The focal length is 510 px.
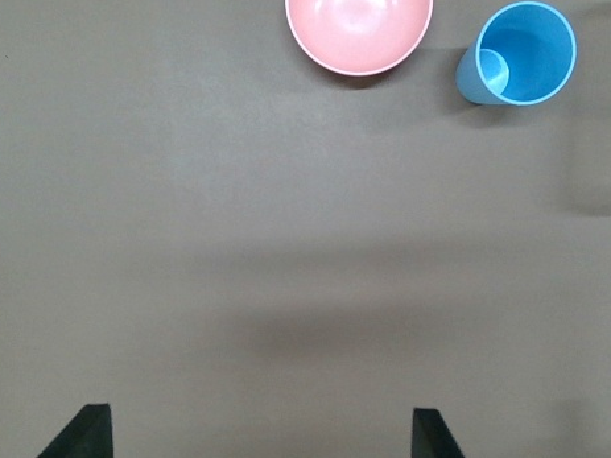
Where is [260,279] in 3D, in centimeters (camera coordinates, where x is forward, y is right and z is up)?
(55.1, -4.8, -5.4)

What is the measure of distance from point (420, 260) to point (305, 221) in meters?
0.13

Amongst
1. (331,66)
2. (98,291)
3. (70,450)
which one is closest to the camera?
(70,450)

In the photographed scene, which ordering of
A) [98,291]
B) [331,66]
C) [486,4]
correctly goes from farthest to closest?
[98,291]
[486,4]
[331,66]

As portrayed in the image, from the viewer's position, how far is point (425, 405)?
22.34 inches

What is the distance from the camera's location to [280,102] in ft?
1.74

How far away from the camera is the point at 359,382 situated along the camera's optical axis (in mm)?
564

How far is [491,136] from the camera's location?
53.4cm

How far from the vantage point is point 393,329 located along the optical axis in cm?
55.7

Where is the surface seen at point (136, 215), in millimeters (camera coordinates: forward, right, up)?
(543, -180, 14)

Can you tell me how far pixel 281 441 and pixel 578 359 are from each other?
34.2 cm

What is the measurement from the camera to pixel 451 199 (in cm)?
54.1

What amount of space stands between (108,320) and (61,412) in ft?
0.41

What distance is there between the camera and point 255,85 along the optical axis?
1.731ft

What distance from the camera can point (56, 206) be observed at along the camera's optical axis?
0.54 metres

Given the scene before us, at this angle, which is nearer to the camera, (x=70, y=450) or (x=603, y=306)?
(x=70, y=450)

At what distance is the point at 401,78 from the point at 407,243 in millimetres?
172

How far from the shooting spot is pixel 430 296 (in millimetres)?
553

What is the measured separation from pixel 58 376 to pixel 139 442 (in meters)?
0.12

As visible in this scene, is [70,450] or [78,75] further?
[78,75]

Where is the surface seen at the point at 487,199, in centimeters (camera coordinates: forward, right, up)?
(54.1, 19.2, 3.1)

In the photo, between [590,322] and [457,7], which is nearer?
[457,7]

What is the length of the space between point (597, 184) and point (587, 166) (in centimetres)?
2.1
